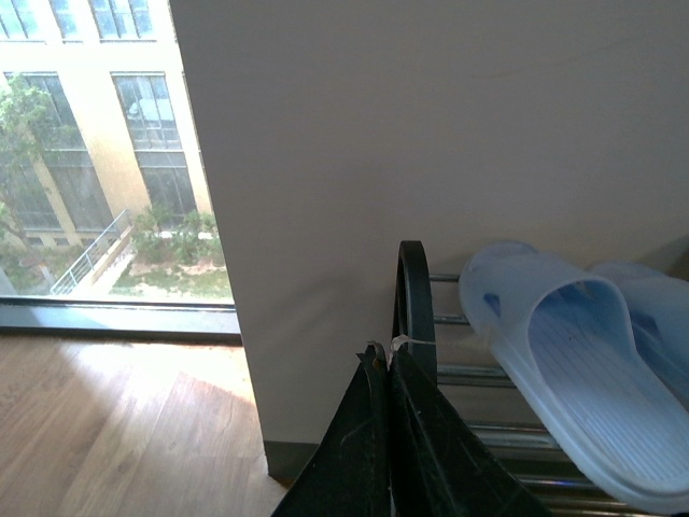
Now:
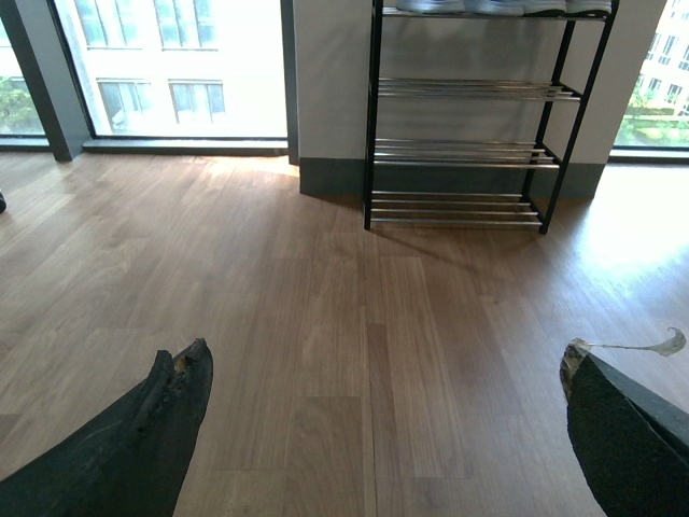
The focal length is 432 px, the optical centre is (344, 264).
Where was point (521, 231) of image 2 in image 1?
hidden
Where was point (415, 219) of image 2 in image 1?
hidden
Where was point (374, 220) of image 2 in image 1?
hidden
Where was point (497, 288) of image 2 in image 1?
hidden
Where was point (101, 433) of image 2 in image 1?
on the gripper
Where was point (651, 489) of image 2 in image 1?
on the gripper
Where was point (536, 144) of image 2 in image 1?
hidden
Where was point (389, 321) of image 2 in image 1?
hidden
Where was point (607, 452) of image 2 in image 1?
on the gripper
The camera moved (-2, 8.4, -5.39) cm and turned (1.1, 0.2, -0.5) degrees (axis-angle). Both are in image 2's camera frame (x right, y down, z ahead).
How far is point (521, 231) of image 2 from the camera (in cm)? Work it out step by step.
Match in image 1: hidden, so can't triangulate
Estimated depth ≈ 117.9 cm
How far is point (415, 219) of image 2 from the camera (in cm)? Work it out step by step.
Match in image 1: hidden, so can't triangulate
Estimated depth ≈ 124.0 cm
